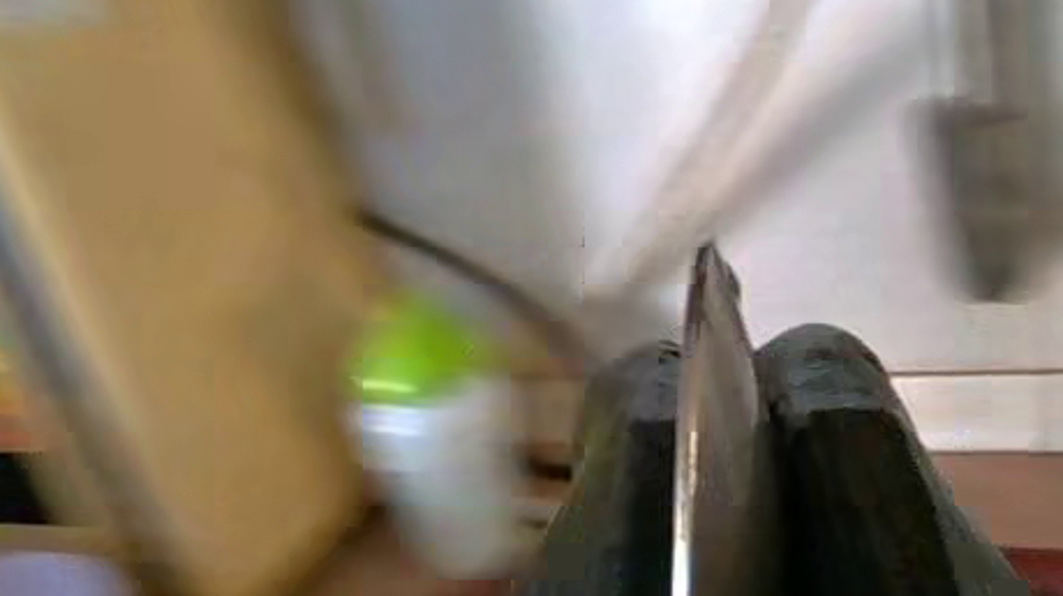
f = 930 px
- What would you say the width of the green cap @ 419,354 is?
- I'd estimate 4.6 cm.
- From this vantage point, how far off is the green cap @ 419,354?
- The depth is 33.9 cm.
